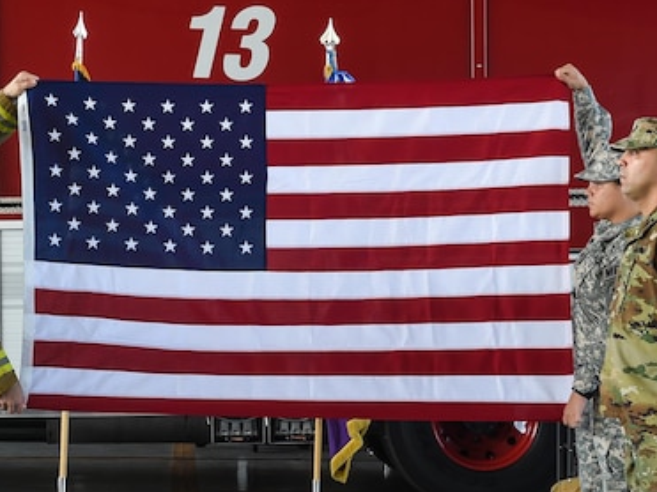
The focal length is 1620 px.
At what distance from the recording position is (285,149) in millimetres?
7514

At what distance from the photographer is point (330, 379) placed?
741 cm

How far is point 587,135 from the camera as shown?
6970 millimetres

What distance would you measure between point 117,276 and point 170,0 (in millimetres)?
2060

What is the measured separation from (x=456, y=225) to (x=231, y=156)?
3.55 ft

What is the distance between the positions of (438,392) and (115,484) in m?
3.61

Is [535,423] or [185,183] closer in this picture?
[185,183]

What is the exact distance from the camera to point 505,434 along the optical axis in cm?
919

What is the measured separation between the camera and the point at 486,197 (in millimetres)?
7406

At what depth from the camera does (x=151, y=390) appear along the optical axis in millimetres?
7346

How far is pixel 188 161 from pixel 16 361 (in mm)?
1587

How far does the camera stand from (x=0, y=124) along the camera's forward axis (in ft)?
21.2

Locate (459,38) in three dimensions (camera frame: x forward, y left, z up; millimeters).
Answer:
(8848, -705, 1121)

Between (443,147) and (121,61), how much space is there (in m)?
2.17

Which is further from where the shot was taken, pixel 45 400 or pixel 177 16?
pixel 177 16

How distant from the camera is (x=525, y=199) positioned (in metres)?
7.36

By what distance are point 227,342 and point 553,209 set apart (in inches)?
62.5

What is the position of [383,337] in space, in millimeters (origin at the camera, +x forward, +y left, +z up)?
(7404, -250, -416)

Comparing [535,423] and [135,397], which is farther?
[535,423]

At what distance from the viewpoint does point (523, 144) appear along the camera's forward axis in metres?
7.37

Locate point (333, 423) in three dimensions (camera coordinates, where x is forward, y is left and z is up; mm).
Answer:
(8344, -28, -918)
